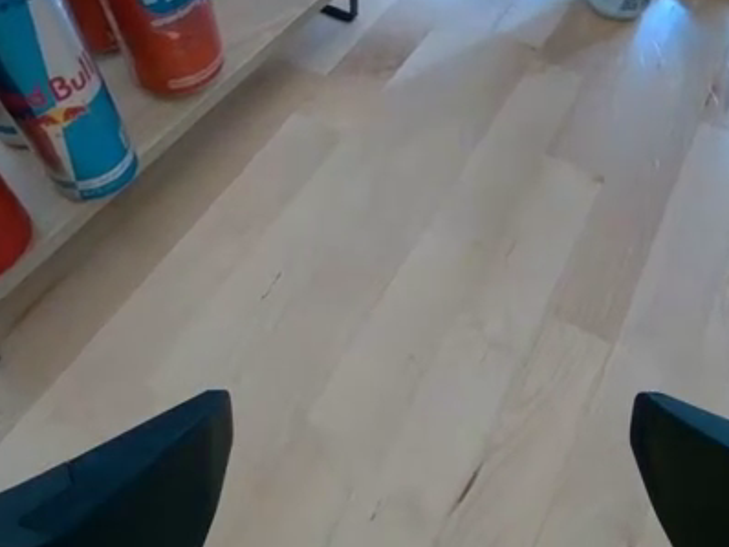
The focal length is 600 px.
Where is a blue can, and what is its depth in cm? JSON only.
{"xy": [6, 11], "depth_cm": 25.6}
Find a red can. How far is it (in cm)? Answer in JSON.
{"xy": [96, 21], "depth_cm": 38.3}
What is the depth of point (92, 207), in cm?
36.3
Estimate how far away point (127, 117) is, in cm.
39.1
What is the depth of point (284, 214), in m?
0.412
